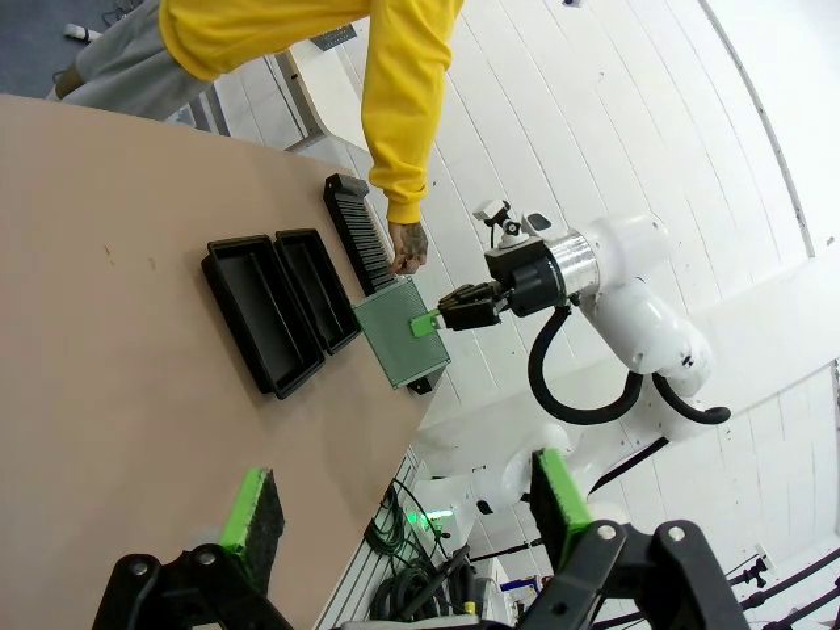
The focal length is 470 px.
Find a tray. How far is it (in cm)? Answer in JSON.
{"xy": [264, 314], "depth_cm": 57.3}
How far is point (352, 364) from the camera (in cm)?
76.0
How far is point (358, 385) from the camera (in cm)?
75.2
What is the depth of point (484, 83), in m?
1.91
